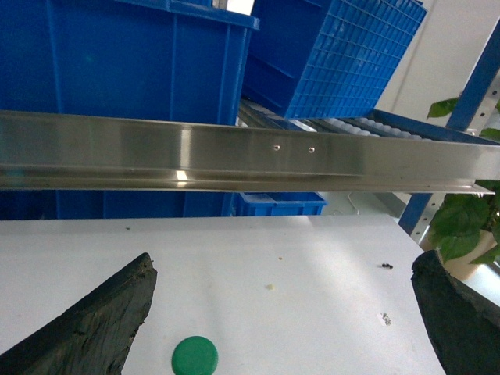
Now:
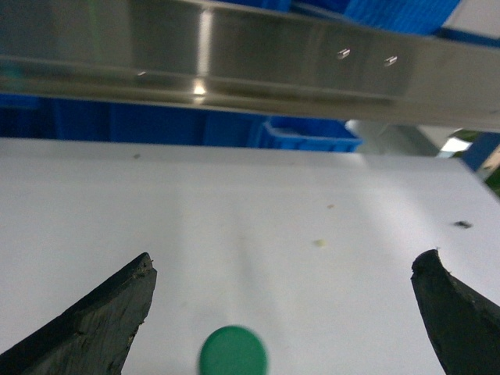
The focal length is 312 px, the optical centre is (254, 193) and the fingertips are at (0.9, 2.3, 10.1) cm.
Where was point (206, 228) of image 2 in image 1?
[181, 280]
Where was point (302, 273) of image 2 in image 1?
[254, 310]
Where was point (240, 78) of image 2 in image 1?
[205, 168]
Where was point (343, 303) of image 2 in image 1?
[285, 331]
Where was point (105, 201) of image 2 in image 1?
[101, 264]
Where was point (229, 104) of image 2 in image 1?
[199, 186]
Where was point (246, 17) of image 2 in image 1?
[206, 129]
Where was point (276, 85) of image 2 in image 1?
[231, 171]
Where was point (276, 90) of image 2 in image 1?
[233, 174]
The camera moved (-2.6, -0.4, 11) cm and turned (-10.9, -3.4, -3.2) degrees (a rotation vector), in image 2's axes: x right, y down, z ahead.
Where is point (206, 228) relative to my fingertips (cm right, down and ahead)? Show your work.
In image 1: (181, 280)
Lens distortion: small, but the parallax is too slight for a reliable depth
Depth ~ 31.3 cm
Right of the camera = (x - centre x) * depth / focal length = (206 - 254) * 31.3 / 312 = -4.8 cm
Down from the camera = (y - centre y) * depth / focal length = (228 - 193) * 31.3 / 312 = 3.5 cm
Offset = (right, down, depth) - fingertips = (-4.8, 3.5, 31.3) - (0.9, 2.3, 10.1) = (-5.7, 1.2, 21.2) cm
Would closing now pinch that exact spot? no
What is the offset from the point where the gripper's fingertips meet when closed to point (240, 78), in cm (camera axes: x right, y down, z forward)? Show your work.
In image 1: (205, 168)
Lens distortion: small
Without the rotation = (205, 168) rotated by (10.9, 3.4, 3.2) degrees = (226, 105)
Parallax in y = 105 - 78 = 27 px
Pixels from centre = 105 - 193 = -88 px
Depth = (focal length * move down - pixels from centre * move ahead) / parallax = (312 * (-0.4) - (-88) * 11) / 27 = (-124.8 - (-968)) / 27 = 843.2 / 27 = 31.2 cm
Right of the camera = (x - centre x) * depth / focal length = (240 - 254) * 31.2 / 312 = -1.4 cm
Down from the camera = (y - centre y) * depth / focal length = (78 - 193) * 31.2 / 312 = -11.5 cm
Offset = (right, down, depth) - fingertips = (-1.4, -11.5, 31.2) - (0.9, 2.3, 10.1) = (-2.3, -13.8, 21.1) cm
Would closing now pinch that exact spot? no
